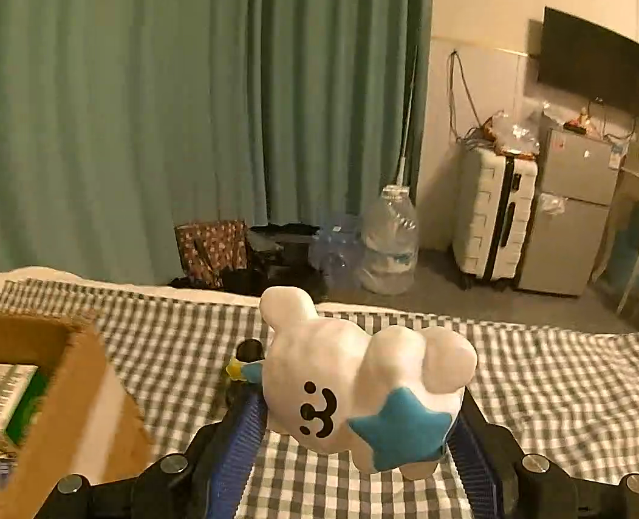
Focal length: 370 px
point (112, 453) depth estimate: 0.21 metres
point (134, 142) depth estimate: 1.07 metres
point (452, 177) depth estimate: 1.80 metres
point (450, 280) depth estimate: 1.69 metres
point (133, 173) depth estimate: 1.08 metres
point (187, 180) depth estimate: 1.49 metres
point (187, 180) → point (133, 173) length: 0.42 metres
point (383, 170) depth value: 1.94 metres
